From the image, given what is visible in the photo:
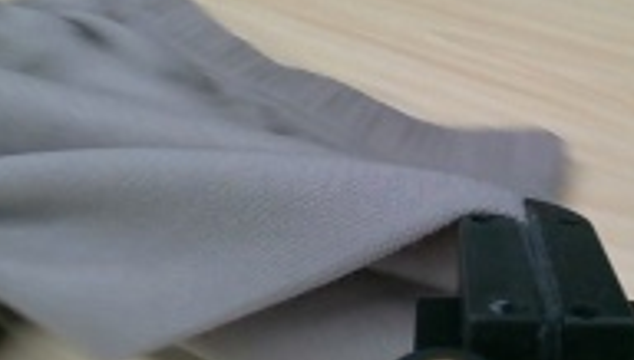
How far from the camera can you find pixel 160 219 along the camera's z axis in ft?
0.649

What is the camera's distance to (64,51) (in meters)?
0.316

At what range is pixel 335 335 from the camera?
0.652ft

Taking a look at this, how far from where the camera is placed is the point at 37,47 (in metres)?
0.318

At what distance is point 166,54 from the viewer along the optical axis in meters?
0.318

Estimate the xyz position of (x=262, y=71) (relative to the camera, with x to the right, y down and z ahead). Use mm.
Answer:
(-21, -45, 308)

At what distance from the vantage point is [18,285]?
204 mm

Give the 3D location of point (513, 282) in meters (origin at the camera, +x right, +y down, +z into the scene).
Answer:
(0.024, 0.012, 0.083)

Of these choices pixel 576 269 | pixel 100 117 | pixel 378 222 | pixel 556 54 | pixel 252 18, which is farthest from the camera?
pixel 252 18

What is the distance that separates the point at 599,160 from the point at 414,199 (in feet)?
0.369

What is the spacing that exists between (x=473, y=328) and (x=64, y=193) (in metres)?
0.159

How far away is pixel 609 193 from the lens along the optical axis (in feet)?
0.784

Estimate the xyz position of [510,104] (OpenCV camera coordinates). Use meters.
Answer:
(0.078, -0.031, 0.282)

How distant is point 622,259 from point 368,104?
0.111 metres

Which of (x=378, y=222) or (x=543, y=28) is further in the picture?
(x=543, y=28)

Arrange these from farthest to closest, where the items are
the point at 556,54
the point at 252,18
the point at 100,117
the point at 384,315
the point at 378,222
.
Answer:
the point at 252,18 → the point at 556,54 → the point at 100,117 → the point at 384,315 → the point at 378,222

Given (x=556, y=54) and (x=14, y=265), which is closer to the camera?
(x=14, y=265)

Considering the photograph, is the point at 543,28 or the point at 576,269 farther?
the point at 543,28

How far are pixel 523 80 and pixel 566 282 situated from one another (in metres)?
0.224

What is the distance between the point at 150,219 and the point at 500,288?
0.438 ft

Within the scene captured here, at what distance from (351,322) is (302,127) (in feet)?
0.319

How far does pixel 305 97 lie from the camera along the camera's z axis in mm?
288

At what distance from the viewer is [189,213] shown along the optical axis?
0.194 metres
